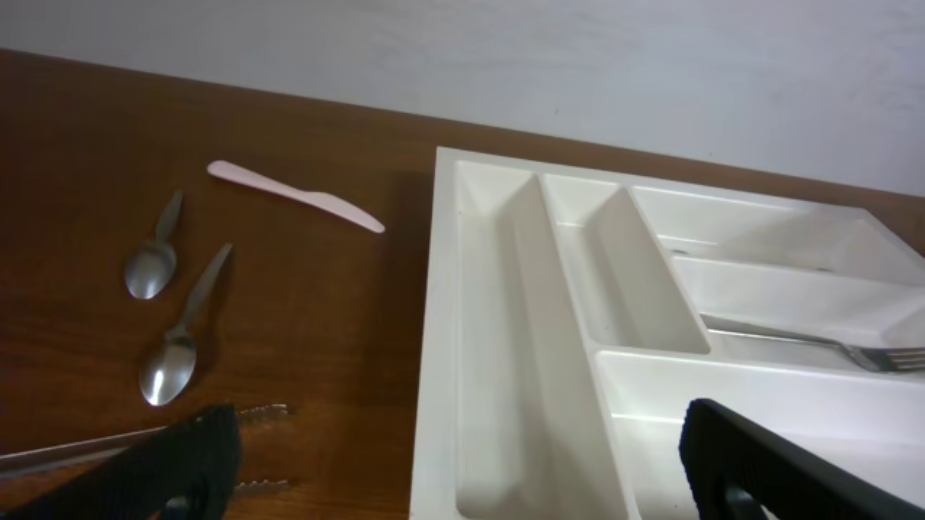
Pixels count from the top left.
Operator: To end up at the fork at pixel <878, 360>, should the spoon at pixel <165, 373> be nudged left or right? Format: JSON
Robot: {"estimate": "right"}
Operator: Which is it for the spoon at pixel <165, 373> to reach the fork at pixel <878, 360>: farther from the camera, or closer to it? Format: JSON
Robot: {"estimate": "farther"}
